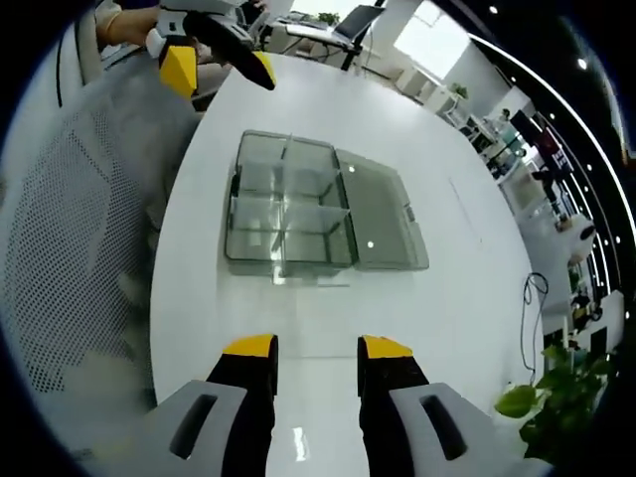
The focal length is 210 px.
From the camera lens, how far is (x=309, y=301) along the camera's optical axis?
20.3cm

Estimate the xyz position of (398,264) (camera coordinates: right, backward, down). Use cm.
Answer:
(8.8, -21.8, 2.4)

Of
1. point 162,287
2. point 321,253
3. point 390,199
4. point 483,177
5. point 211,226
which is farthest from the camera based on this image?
point 483,177

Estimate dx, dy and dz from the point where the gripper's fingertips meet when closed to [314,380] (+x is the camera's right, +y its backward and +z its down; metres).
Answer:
(-0.008, -0.043, 0.068)

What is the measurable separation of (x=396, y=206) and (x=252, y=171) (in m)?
0.189

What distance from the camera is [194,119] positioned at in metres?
0.258

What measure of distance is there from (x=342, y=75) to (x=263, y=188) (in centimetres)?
64.8

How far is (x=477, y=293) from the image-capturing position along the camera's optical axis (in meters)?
0.309

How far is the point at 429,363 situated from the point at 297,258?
0.720 ft

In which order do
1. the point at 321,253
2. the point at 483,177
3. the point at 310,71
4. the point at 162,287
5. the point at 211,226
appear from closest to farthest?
the point at 162,287 → the point at 211,226 → the point at 321,253 → the point at 310,71 → the point at 483,177

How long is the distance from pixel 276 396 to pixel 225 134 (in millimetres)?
336

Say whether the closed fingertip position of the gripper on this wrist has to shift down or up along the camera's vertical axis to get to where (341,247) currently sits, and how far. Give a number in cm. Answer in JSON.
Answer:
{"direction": "up", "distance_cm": 5.7}

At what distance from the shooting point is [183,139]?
0.246 metres

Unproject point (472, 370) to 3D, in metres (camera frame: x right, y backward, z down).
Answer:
(0.258, -0.232, 0.214)

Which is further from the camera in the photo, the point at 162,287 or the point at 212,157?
the point at 212,157

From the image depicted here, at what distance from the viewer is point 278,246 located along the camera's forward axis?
216mm

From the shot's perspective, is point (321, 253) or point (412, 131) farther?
point (412, 131)

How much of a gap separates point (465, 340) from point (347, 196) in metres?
0.295

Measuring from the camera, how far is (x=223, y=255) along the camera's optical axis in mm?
192

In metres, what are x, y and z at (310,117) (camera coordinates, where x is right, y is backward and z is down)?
(-0.016, -0.349, -0.238)

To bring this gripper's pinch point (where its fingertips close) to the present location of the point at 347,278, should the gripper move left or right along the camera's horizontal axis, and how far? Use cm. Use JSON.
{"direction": "right", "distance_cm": 2.7}

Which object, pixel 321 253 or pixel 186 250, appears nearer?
pixel 186 250

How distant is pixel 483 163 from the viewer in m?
0.793

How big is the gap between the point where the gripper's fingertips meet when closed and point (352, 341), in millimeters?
89

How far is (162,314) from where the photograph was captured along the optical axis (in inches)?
5.71

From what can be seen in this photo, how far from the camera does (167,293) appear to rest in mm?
155

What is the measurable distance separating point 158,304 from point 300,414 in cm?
16.8
